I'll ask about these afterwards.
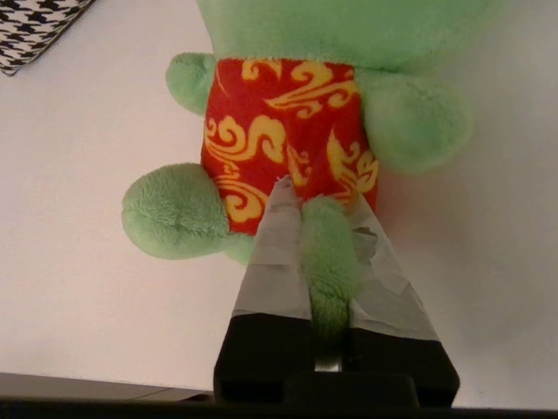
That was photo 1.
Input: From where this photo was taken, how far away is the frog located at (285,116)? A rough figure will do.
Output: 14cm
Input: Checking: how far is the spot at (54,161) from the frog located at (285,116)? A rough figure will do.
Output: 28cm
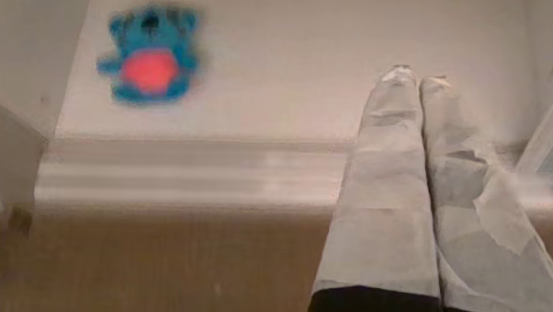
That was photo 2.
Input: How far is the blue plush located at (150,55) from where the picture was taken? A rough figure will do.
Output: 95cm
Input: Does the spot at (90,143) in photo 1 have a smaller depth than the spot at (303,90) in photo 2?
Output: yes
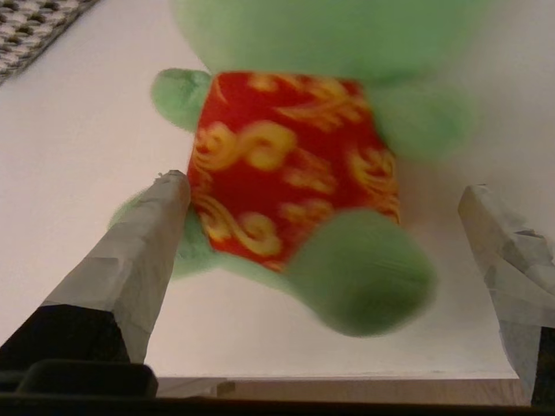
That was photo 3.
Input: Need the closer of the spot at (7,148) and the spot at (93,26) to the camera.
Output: the spot at (93,26)
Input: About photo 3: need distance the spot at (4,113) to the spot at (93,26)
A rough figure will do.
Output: 18cm
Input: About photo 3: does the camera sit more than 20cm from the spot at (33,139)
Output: yes
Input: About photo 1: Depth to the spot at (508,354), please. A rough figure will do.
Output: 14cm
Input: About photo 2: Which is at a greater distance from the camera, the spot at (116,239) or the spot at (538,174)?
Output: the spot at (116,239)
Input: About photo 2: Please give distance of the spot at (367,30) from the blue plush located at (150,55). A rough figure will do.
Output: 36cm
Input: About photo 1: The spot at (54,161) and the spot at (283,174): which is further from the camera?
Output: the spot at (54,161)
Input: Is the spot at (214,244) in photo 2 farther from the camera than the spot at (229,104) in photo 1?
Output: yes
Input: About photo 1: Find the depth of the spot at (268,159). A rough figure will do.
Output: 14cm
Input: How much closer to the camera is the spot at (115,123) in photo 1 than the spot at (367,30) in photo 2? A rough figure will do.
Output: 72cm
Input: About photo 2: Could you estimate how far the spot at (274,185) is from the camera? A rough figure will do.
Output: 93cm
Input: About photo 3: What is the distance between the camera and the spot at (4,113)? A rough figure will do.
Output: 43cm
